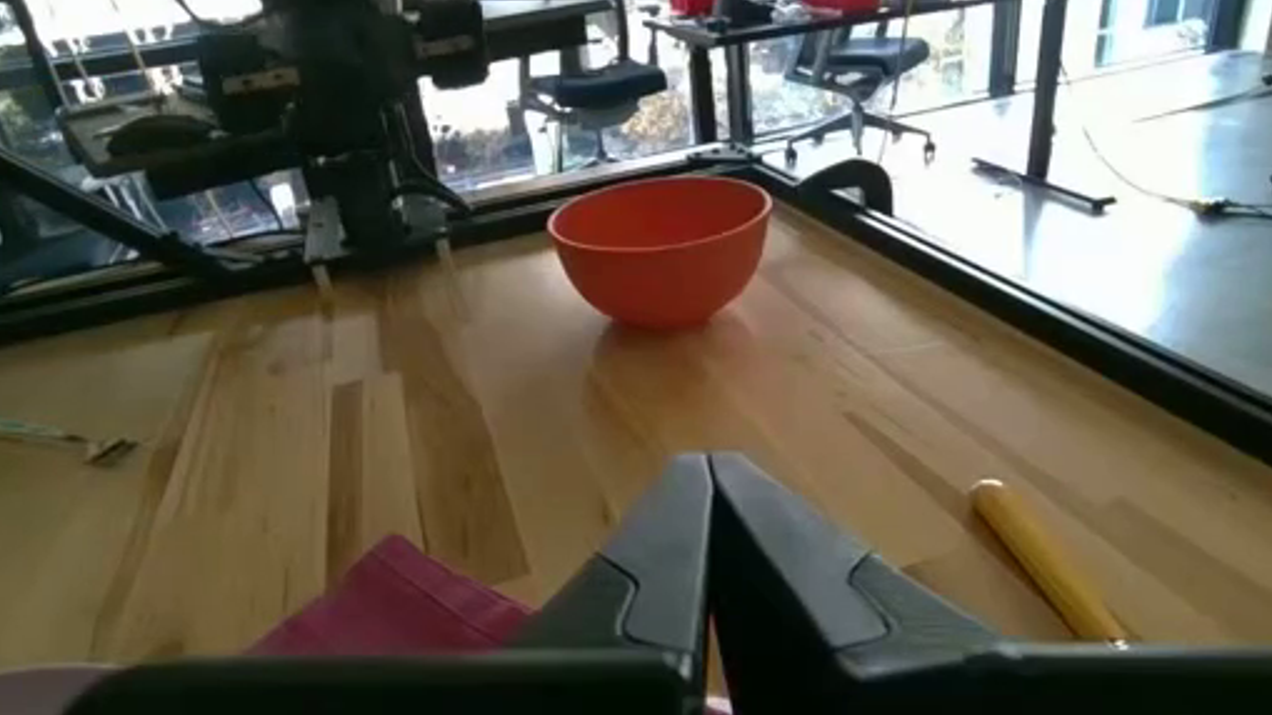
Query: Which side of the photo is the yellow handle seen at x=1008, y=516 on, right or left?
Result: right
Query: Which side edge of the frame is the yellow handle farthest from: left or right?
Result: left
